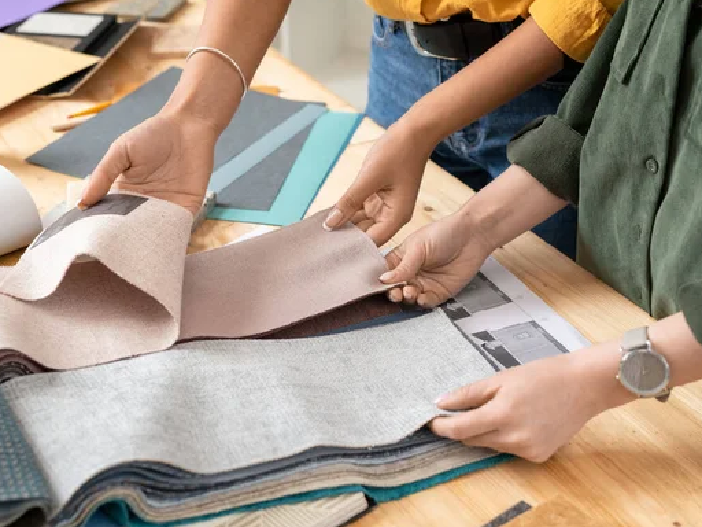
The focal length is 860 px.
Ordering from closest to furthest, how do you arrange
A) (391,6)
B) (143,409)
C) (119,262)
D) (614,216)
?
(143,409)
(119,262)
(614,216)
(391,6)

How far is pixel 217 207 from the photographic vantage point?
1.21 meters

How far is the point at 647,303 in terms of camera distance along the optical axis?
1.02m

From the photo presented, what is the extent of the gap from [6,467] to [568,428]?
1.59 ft

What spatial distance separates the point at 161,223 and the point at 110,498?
37 centimetres

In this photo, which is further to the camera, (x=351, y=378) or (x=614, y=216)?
(x=614, y=216)

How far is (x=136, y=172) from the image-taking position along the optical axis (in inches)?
41.6

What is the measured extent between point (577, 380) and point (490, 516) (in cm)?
15

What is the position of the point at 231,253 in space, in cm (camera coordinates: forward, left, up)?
(103, 14, 1)

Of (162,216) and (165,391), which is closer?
(165,391)

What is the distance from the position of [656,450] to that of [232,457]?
15.8 inches

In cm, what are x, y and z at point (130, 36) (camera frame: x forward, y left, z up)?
(174, 44, 46)

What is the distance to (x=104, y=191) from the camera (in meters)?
1.01

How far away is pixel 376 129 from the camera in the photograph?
142cm

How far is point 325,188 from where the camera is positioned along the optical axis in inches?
49.5

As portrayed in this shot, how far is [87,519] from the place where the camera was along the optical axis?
67 cm

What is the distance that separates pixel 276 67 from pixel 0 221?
73cm

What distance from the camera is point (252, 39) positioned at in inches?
48.3

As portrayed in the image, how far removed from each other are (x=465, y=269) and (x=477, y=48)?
0.41 metres

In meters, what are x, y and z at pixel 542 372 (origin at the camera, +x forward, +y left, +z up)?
(0.81, -0.18, -0.10)

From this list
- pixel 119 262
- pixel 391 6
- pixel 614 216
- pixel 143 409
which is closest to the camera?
pixel 143 409

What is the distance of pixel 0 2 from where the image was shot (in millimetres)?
1758

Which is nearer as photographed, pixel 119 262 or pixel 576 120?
pixel 119 262
